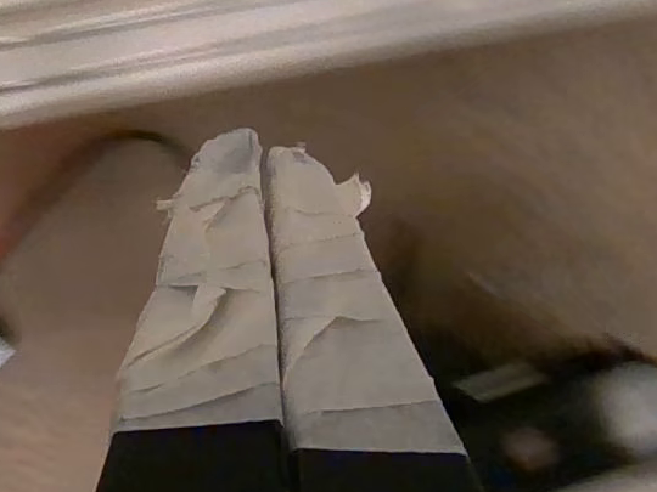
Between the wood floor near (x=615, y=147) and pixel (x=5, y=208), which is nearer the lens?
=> pixel (x=5, y=208)
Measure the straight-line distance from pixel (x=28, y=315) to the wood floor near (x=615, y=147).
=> about 70.9cm
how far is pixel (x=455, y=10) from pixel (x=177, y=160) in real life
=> about 33.4cm
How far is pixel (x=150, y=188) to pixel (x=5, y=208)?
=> about 15.5cm
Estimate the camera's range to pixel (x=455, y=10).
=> about 85.8cm
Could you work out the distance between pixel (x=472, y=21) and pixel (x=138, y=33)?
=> about 35.4cm
